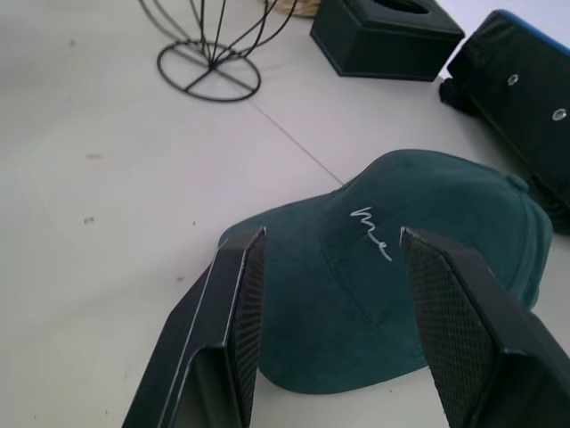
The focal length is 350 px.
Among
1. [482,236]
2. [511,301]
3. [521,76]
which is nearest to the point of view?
[511,301]

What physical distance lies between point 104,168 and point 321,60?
1.213 feet

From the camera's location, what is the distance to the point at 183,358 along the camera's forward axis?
57mm

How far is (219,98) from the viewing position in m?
0.41

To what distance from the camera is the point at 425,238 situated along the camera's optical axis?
0.285 ft

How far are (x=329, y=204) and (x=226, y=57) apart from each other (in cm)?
28.7

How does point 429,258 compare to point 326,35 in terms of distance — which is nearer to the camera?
point 429,258

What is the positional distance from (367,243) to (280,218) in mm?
83

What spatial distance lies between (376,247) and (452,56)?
45.9 cm

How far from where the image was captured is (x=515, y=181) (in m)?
0.24

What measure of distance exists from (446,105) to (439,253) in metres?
0.57

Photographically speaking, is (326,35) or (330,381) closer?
(330,381)

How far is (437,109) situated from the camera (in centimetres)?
55.3

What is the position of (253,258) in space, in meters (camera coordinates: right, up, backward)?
(-0.006, -0.010, -0.078)

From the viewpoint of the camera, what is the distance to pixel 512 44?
43.7 cm

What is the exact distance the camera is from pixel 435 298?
0.08 meters

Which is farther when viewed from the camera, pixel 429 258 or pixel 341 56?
pixel 341 56

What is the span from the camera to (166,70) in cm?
41.4

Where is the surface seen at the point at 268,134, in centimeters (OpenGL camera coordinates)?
(-1.4, 8.9, -39.9)

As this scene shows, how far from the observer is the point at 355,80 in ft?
1.74

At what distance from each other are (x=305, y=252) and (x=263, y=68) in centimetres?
31.8

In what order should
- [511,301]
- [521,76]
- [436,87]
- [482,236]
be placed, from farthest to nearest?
1. [436,87]
2. [521,76]
3. [482,236]
4. [511,301]

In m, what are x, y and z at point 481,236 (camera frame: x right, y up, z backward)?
(0.125, -0.015, -0.218)
